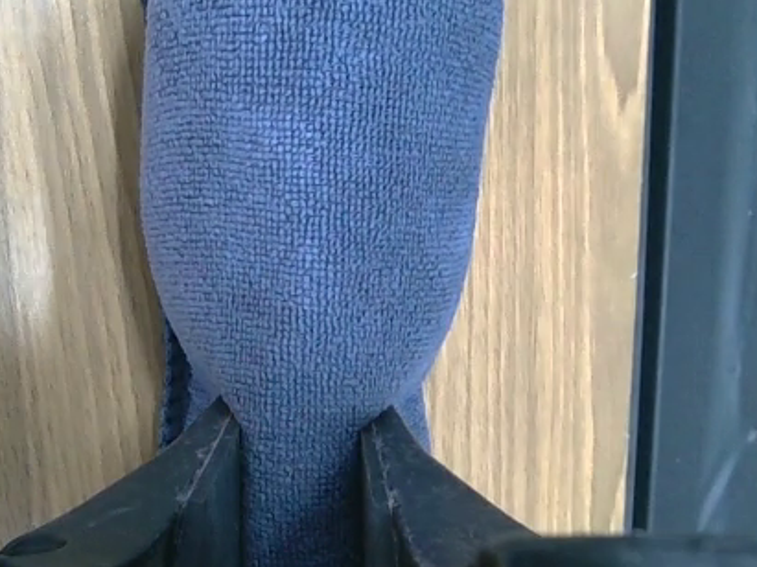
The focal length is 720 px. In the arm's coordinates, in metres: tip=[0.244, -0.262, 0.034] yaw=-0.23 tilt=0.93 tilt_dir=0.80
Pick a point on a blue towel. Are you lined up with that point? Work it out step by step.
Blue towel: pixel (325, 8)
Where the gripper would land if lowered vertically: (246, 384)
Error right in the picture ~ -0.017 m (measured in the arm's xy plane; from this camera angle, the point appears right of the landing spot)
Error up in the picture ~ 0.067 m
Picture right, in the arm's axes = (cos(yaw), sin(yaw)) = (cos(-0.23), sin(-0.23)) = (0.974, -0.228)
Picture up, in the arm's axes = (-sin(yaw), cos(yaw)) = (0.228, 0.974)
Move = error right * picture right + error up * picture up = -0.017 * (0.974, -0.228) + 0.067 * (0.228, 0.974) = (-0.001, 0.069) m
Goal = tip + move = (0.244, -0.262) + (-0.001, 0.069) = (0.243, -0.193) m
Distance to move = sqrt((-0.001)**2 + 0.069**2) = 0.069 m
Lined up (within 0.02 m)? 0.069 >= 0.02, so no
